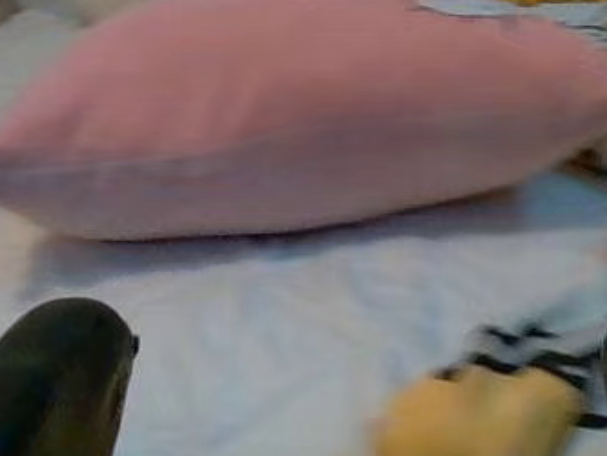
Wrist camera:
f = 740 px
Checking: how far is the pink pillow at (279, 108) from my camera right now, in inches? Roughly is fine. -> 16 in.
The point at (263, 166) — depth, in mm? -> 419 mm.
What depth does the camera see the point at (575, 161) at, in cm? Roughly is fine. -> 52 cm.
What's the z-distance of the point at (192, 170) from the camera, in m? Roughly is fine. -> 0.42 m.
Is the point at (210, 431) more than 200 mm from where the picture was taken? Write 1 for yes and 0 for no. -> 1
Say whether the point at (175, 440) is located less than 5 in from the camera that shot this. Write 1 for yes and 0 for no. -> 0
